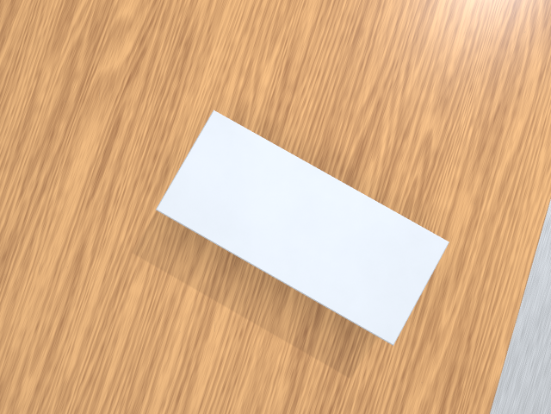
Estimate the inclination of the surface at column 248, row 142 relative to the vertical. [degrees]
about 90°
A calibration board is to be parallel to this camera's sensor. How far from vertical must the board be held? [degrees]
about 86°
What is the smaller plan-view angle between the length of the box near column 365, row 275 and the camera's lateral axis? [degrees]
about 30°
